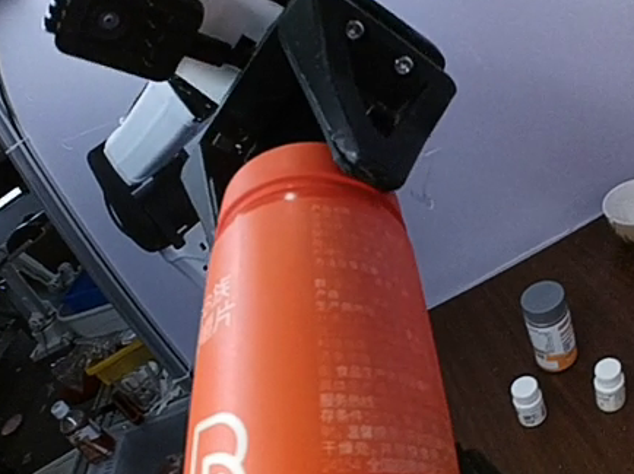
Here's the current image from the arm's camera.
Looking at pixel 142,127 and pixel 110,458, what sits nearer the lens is pixel 142,127.
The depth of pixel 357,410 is 7.3 cm.
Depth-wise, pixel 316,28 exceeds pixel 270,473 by 7.2 cm.
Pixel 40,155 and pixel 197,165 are 62.4 cm apart.
